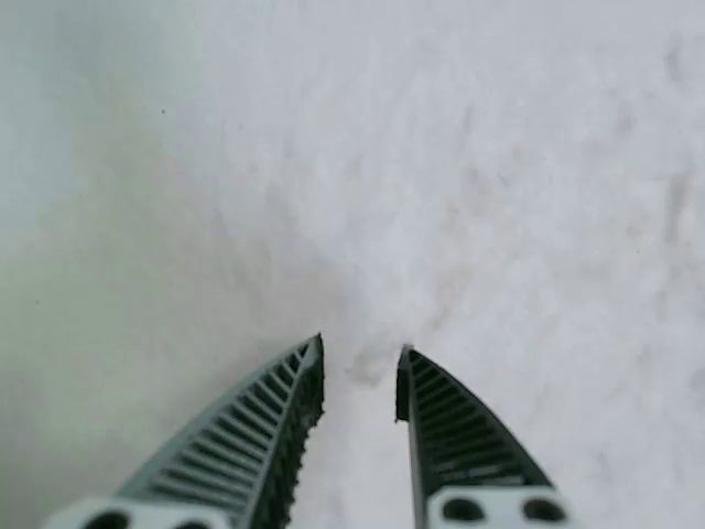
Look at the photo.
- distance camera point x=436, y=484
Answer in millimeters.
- It's about 86 mm away.
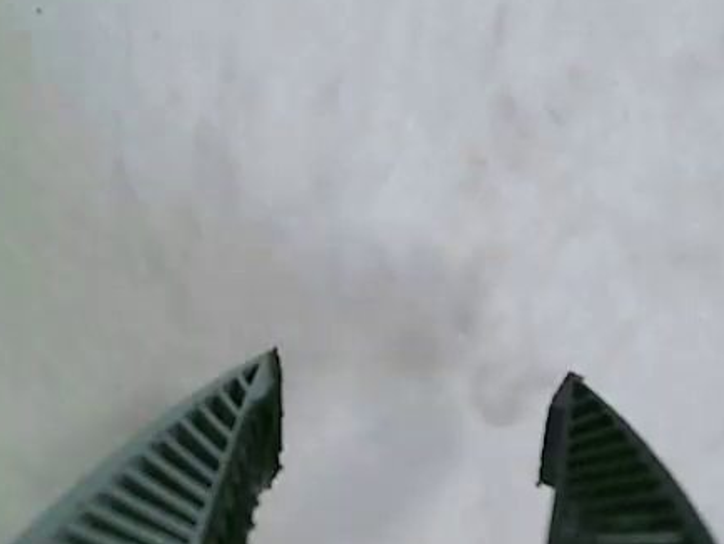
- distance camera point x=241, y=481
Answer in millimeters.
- It's about 100 mm away.
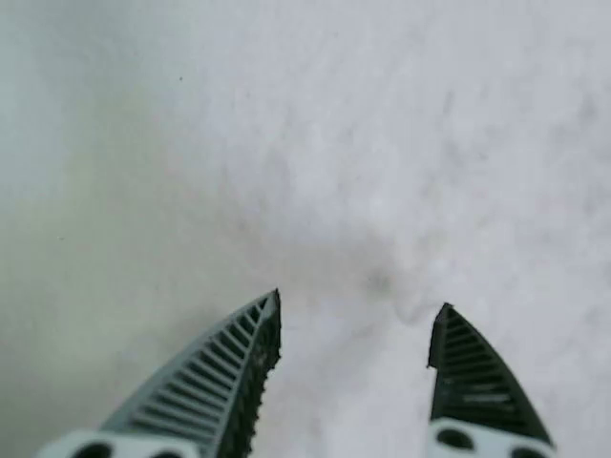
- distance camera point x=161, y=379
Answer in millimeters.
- It's about 92 mm away.
